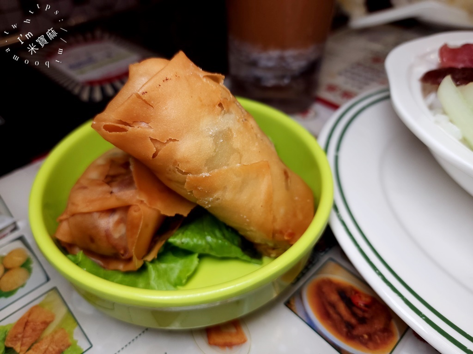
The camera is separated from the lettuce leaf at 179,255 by 25 cm.
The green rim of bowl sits 20 cm from the camera.
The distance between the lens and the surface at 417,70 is 29 cm.
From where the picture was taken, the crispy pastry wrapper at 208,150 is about 22 cm away.
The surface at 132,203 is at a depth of 24 cm.
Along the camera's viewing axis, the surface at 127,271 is 24 cm out.
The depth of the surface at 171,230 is 25 cm.
